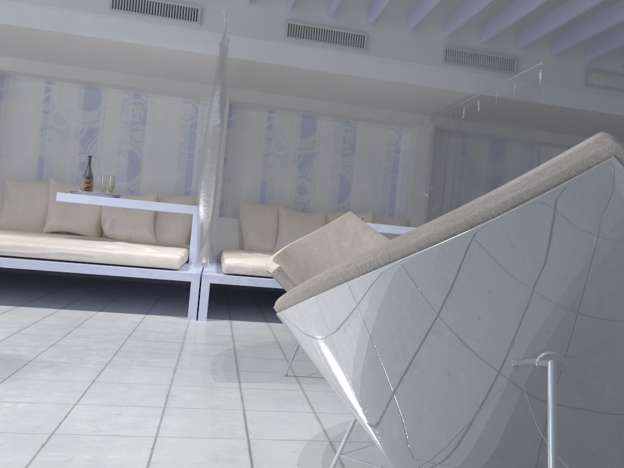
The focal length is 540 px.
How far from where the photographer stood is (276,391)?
81.3 inches

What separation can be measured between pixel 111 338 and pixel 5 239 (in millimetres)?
1314

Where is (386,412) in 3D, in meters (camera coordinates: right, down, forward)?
(0.12, 0.29, 0.89)

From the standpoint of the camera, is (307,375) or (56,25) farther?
(56,25)

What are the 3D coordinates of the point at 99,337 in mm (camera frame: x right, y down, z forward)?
(-1060, 517, 2691)

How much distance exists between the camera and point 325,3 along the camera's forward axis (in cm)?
457

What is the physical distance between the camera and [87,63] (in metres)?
5.02

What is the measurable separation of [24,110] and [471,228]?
5635 millimetres

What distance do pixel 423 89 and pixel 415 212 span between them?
4.72 feet

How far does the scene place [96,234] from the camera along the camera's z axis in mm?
5113

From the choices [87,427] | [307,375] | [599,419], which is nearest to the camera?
[599,419]

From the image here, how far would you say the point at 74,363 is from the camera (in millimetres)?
2189

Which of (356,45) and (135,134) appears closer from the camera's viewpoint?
(356,45)

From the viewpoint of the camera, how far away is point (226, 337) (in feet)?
9.77

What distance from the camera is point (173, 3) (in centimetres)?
434

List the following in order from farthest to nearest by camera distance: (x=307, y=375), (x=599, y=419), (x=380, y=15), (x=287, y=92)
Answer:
1. (x=287, y=92)
2. (x=380, y=15)
3. (x=307, y=375)
4. (x=599, y=419)

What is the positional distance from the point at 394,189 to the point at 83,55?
3.34 metres

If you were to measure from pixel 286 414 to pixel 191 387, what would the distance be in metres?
0.42

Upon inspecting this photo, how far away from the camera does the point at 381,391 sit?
870mm

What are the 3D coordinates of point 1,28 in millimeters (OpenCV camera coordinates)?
(-2441, -1617, 4249)

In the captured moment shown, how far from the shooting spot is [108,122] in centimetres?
542

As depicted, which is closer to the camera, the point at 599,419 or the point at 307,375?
the point at 599,419

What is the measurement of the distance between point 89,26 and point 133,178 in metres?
1.62
